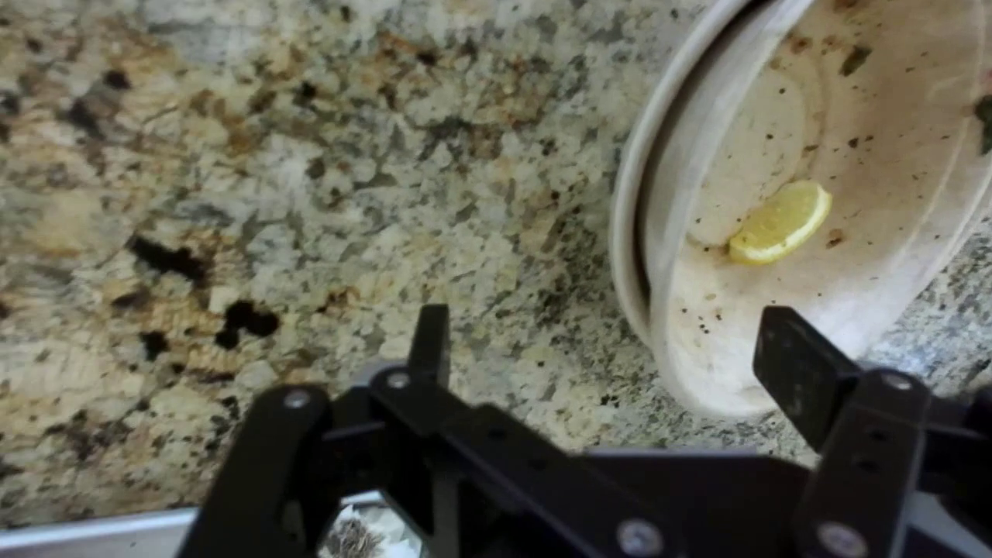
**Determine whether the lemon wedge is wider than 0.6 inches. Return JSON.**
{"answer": true}

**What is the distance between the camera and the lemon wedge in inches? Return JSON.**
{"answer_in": 11.0}

